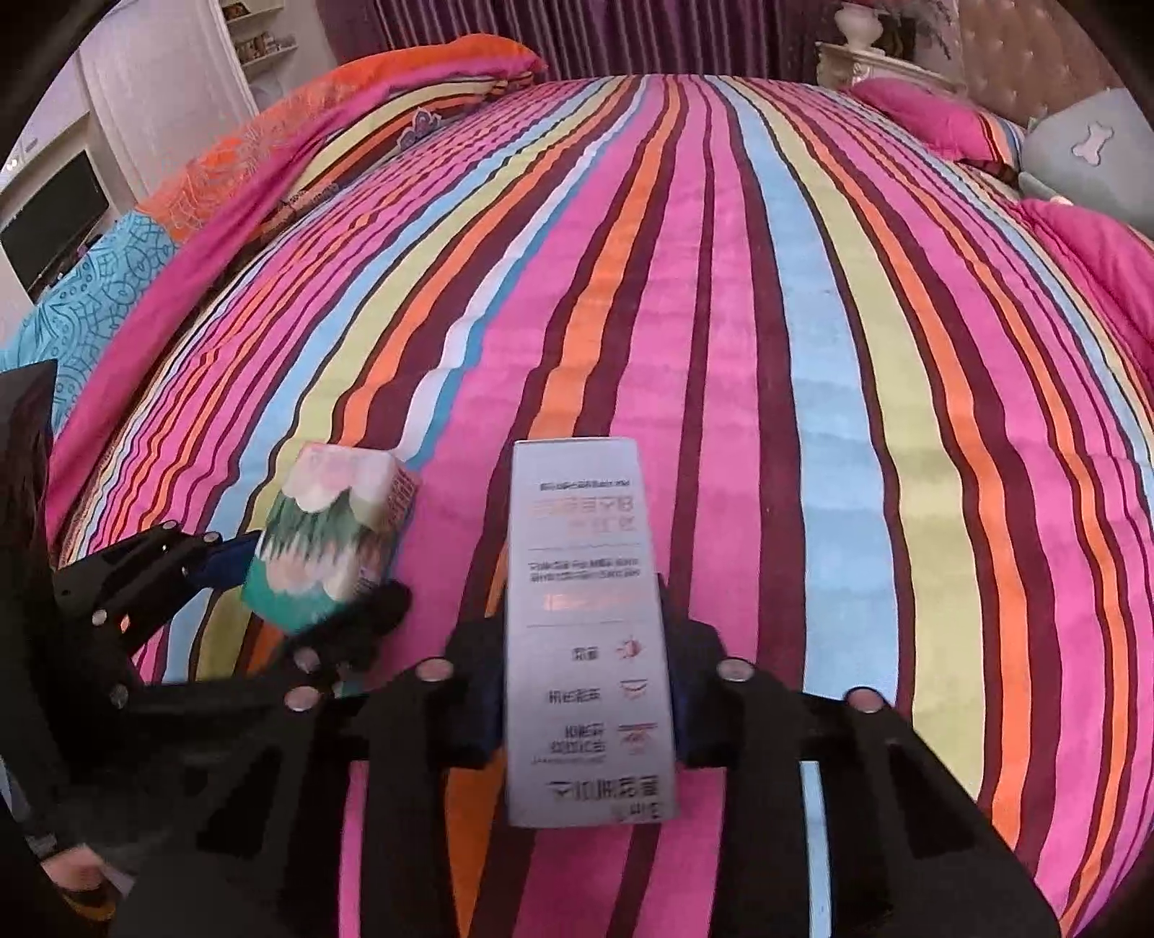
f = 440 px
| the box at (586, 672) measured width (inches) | 1.3 |
